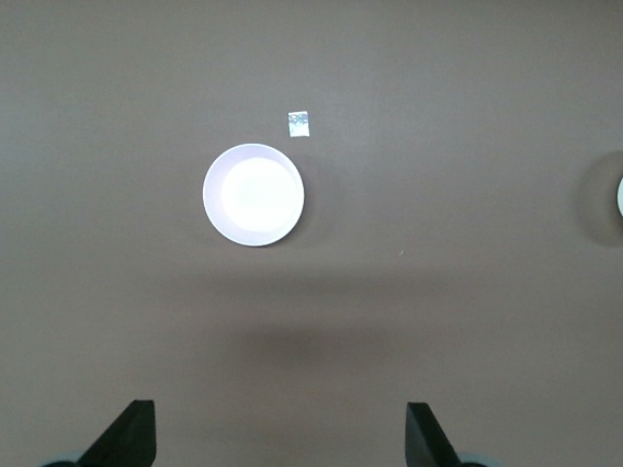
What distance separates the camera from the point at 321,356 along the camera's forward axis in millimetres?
566

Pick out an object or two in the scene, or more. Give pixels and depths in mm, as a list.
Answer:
- small paper tag (298, 123): 533 mm
- pink bowl (252, 193): 544 mm

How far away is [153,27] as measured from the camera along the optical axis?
52.5 cm

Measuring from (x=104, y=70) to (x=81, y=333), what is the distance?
347 mm

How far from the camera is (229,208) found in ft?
1.791

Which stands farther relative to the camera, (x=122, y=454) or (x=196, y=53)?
(x=196, y=53)

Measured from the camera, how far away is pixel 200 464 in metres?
0.590

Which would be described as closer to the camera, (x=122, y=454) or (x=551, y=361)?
(x=122, y=454)

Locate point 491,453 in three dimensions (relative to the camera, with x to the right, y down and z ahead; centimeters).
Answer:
(24.9, 30.4, 57.3)

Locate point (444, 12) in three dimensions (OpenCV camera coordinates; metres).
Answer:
(0.159, -0.263, 0.513)

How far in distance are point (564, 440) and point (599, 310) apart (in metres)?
0.186

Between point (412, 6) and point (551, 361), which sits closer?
point (412, 6)

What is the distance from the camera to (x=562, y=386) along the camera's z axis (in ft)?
1.837

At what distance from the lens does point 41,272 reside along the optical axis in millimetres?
564

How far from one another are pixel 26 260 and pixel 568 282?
715mm

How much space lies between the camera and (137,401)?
143 millimetres

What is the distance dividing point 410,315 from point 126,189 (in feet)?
1.326

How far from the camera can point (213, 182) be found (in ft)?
1.734
